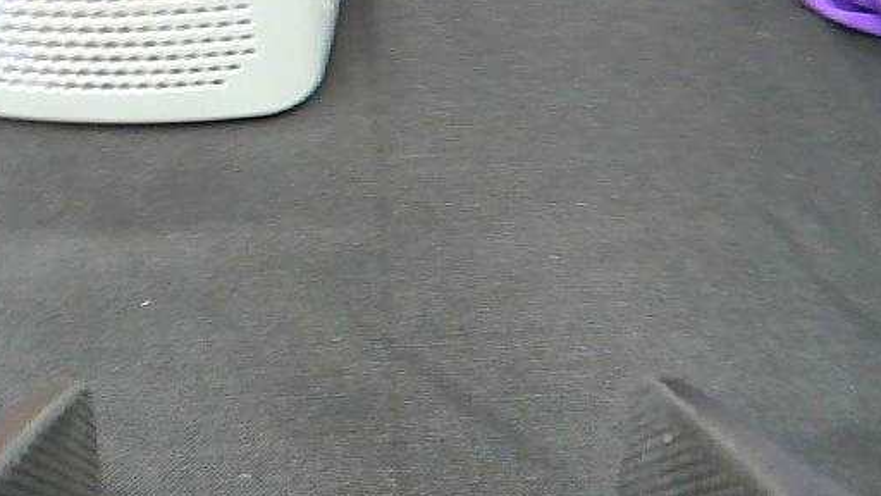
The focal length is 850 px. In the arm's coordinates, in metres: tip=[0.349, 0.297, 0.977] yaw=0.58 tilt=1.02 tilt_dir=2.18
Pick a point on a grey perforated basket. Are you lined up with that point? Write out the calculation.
Grey perforated basket: pixel (123, 14)
Going straight down, the gripper lands: below the image
Offset right in the image ~ -0.124 m
Offset up in the image ~ 0.301 m
Image right, in the arm's axes = (cos(yaw), sin(yaw)) = (cos(0.58), sin(0.58)) = (0.836, 0.548)
Image up, in the arm's axes = (-sin(yaw), cos(yaw)) = (-0.548, 0.836)
Move = offset right * image right + offset up * image up = -0.124 * (0.836, 0.548) + 0.301 * (-0.548, 0.836) = (-0.269, 0.184) m
Target = tip + move = (0.349, 0.297) + (-0.269, 0.184) = (0.080, 0.481) m
Length of the move = sqrt((-0.269)**2 + 0.184**2) = 0.326 m
Lined up (within 0.02 m)? 0.326 >= 0.02, so no
